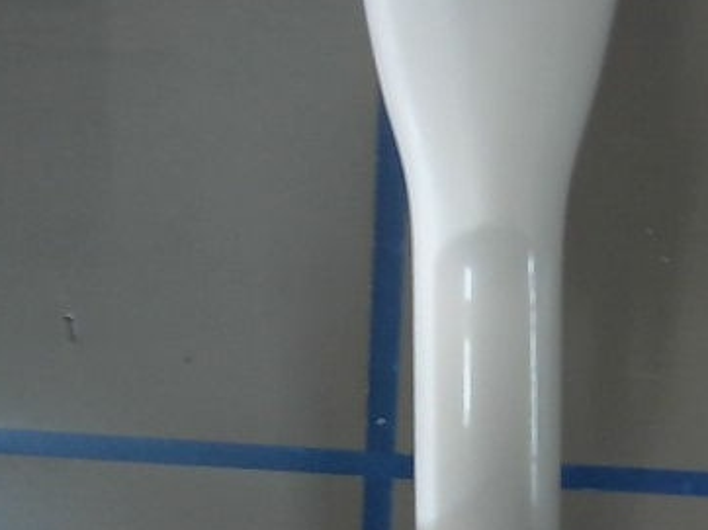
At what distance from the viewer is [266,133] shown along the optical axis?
0.870ft

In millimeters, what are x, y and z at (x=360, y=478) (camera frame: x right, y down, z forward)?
(2, 71, 302)

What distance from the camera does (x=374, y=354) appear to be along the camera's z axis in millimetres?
286

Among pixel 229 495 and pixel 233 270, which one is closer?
pixel 233 270

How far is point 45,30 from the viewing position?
0.26 meters

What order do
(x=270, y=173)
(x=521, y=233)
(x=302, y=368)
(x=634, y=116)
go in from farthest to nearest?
1. (x=302, y=368)
2. (x=270, y=173)
3. (x=634, y=116)
4. (x=521, y=233)

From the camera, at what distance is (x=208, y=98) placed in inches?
10.39

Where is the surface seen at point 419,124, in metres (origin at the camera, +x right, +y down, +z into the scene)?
(0.010, -0.023, 0.144)

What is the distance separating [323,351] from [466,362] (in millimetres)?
148

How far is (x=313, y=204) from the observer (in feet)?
0.89

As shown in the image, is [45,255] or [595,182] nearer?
[595,182]

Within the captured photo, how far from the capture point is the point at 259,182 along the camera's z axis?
27.1 cm

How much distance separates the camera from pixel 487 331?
0.14 meters

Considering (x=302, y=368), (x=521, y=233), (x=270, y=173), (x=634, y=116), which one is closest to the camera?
(x=521, y=233)

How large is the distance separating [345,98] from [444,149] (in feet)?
0.40

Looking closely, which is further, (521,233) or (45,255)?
(45,255)

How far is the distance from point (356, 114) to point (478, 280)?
129 mm

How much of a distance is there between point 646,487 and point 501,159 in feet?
0.62

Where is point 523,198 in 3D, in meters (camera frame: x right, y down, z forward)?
(0.026, -0.010, 0.140)

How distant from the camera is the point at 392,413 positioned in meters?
0.29

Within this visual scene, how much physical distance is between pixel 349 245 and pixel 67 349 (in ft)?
0.33

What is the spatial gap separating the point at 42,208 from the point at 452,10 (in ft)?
0.60

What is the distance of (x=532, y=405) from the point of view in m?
0.14
